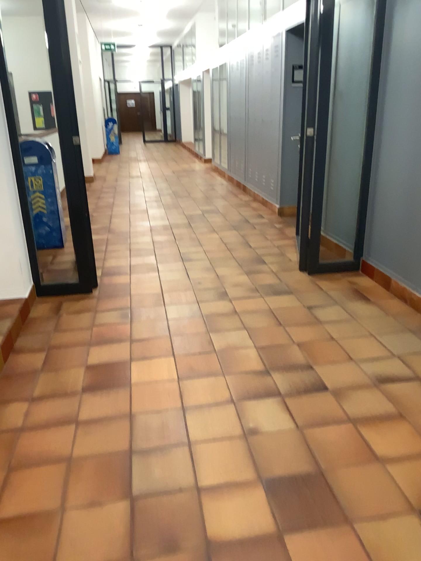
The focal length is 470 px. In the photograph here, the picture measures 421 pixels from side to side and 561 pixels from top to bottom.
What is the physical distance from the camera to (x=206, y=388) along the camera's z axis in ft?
7.96

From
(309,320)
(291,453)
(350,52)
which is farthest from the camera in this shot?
(350,52)

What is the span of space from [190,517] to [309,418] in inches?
30.0

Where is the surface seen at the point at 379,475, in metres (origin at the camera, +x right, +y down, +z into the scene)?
(0.66, 0.79, 1.83)

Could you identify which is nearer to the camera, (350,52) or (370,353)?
(370,353)

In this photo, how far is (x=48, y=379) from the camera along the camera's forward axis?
255 centimetres

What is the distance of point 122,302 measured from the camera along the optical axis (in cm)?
352

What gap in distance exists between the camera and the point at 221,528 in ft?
5.30

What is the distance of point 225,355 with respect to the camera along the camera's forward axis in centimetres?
274

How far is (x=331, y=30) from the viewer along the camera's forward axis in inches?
131

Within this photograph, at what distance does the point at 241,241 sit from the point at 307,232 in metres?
1.25

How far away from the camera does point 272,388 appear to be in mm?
2412

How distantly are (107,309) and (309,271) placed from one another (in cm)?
168

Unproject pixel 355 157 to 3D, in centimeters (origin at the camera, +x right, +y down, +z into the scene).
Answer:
(123, -98, 393)

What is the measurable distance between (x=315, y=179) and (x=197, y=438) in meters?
2.32

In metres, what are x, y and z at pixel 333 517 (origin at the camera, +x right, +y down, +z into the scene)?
(0.43, 0.85, 1.64)

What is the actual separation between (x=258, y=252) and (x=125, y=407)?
2655 millimetres

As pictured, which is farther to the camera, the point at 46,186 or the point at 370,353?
the point at 46,186

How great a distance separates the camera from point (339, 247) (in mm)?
4277

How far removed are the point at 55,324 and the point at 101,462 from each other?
4.77 ft

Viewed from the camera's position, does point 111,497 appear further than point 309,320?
No

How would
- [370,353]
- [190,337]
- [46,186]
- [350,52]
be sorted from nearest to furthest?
[370,353]
[190,337]
[350,52]
[46,186]

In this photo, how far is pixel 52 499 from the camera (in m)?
1.75
